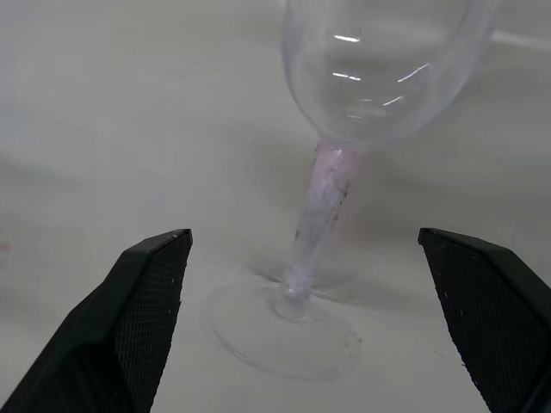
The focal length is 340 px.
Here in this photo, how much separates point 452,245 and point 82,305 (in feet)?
0.273

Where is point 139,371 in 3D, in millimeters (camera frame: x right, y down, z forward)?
(-25, 32, 66)

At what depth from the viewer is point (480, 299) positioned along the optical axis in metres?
0.074

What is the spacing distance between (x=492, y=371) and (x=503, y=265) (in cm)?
2.2

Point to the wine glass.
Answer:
(344,130)

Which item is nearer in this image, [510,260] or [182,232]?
[510,260]

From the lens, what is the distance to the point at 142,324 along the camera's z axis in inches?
2.68

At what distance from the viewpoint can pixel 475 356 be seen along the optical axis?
75 mm

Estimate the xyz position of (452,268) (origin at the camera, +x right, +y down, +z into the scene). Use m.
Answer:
(0.045, 0.015, 0.084)

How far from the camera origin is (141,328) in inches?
2.66

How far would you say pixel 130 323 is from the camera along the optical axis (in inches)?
2.50

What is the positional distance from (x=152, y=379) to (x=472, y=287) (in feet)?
0.241

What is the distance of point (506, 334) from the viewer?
66mm

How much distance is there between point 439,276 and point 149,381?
0.075m

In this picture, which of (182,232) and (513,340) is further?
(182,232)

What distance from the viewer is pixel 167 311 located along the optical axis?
8.3cm

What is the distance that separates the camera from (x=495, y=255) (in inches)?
2.88
